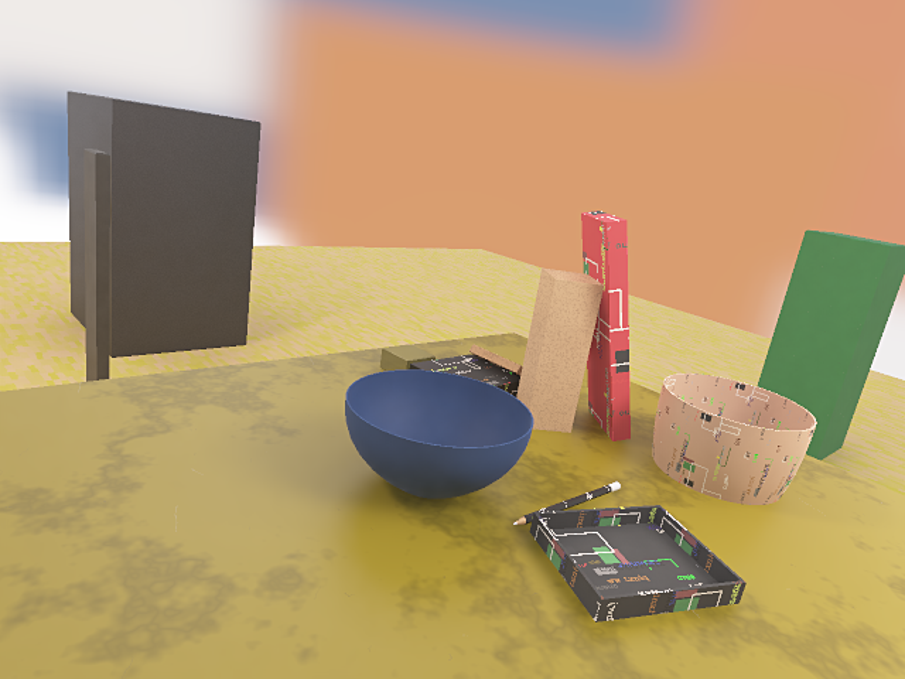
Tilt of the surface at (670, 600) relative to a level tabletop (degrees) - 90 degrees
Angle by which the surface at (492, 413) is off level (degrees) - 72 degrees
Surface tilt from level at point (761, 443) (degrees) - 89 degrees
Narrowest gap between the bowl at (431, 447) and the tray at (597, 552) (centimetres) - 3.8 cm
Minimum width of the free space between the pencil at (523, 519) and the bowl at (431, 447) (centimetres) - 3.5 cm
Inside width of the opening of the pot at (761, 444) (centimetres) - 14.7 cm
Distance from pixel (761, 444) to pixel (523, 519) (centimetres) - 24.7 cm
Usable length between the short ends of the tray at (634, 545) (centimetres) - 11.9 cm
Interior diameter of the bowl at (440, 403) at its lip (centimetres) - 16.1 cm
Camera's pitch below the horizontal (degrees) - 16 degrees
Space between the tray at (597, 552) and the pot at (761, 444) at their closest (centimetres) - 9.2 cm
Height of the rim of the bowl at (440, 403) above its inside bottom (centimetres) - 6.9 cm
